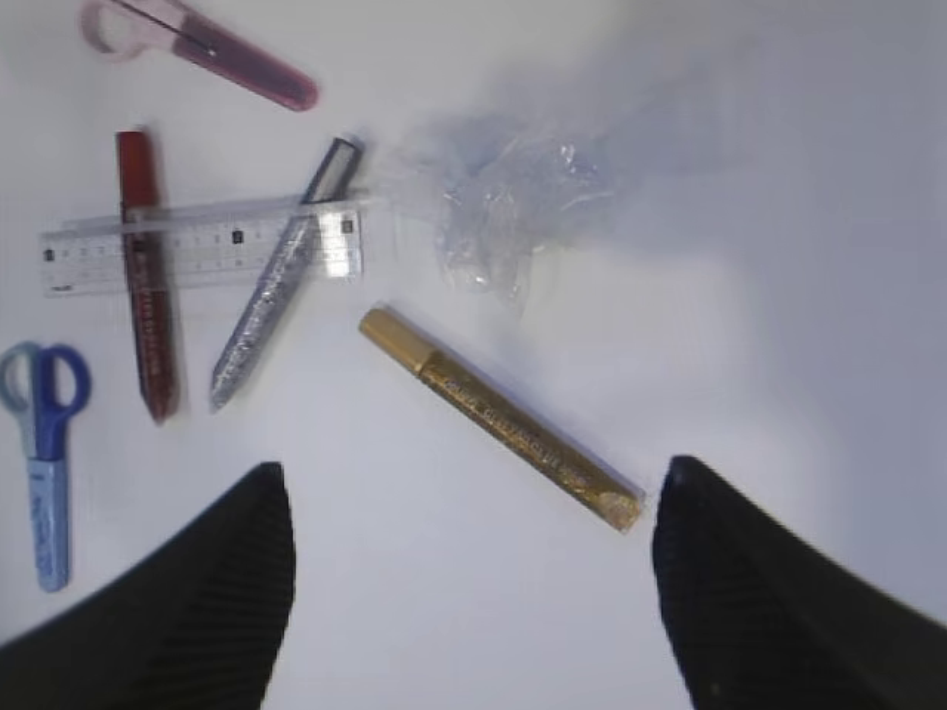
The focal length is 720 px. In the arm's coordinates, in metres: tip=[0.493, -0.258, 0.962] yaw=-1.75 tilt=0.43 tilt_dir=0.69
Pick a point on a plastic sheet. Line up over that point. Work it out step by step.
Plastic sheet: at (511, 200)
Spot straight below the gripper: (604, 333)
Offset right in the image: about -0.037 m
Offset up in the image: about 0.049 m
Image right, in the arm's axes = (cos(yaw), sin(yaw)) = (cos(-1.75), sin(-1.75)) = (-0.178, -0.984)
Image up, in the arm's axes = (-sin(yaw), cos(yaw)) = (0.984, -0.178)
Move = offset right * image right + offset up * image up = -0.037 * (-0.178, -0.984) + 0.049 * (0.984, -0.178) = (0.055, 0.028) m
New position = tip + move = (0.493, -0.258) + (0.055, 0.028) = (0.548, -0.230) m
Distance to move = sqrt(0.055^2 + 0.028^2) = 0.062 m
Lined up before moving (within 0.02 m)? 0.062 >= 0.02, so no
